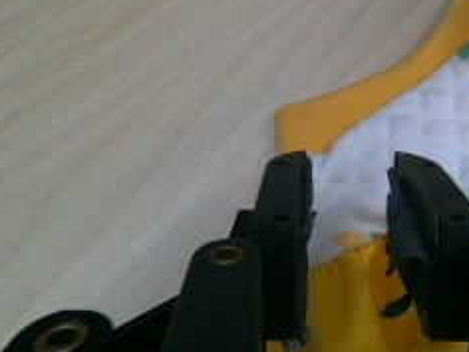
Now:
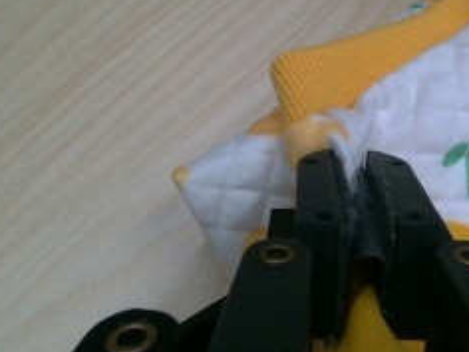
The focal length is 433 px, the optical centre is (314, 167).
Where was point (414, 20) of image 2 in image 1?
moved
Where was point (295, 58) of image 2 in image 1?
moved
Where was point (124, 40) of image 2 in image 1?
hidden
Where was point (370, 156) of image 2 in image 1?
moved
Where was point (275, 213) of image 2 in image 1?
on the gripper
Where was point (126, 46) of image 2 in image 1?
hidden
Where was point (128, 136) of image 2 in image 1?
hidden
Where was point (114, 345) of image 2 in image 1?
on the gripper
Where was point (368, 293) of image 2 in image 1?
moved
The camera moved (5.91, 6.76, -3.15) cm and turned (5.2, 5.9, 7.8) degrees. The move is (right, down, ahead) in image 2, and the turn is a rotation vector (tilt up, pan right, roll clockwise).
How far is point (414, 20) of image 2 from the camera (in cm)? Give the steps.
Match in image 1: it moved, so can't triangulate
Depth by eye ≈ 12.3 cm
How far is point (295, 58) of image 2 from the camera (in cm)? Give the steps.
Match in image 1: it moved, so can't triangulate
Depth by eye ≈ 11.3 cm
